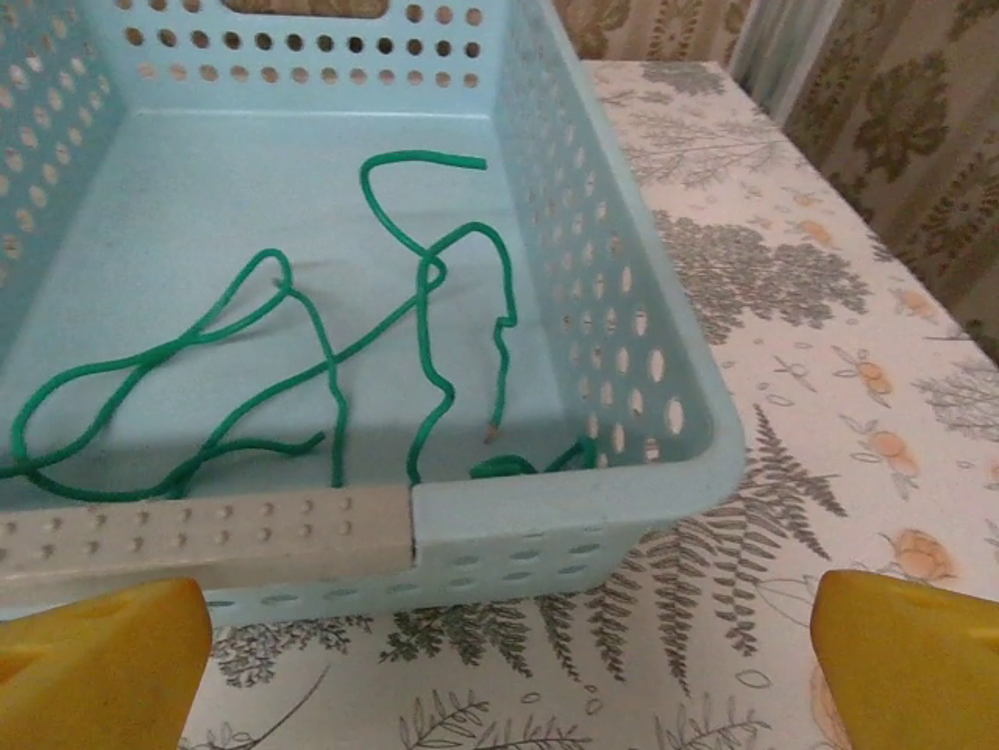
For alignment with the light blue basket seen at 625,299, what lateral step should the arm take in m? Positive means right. +0.032
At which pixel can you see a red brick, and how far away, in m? Not in this picture
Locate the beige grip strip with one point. 205,533
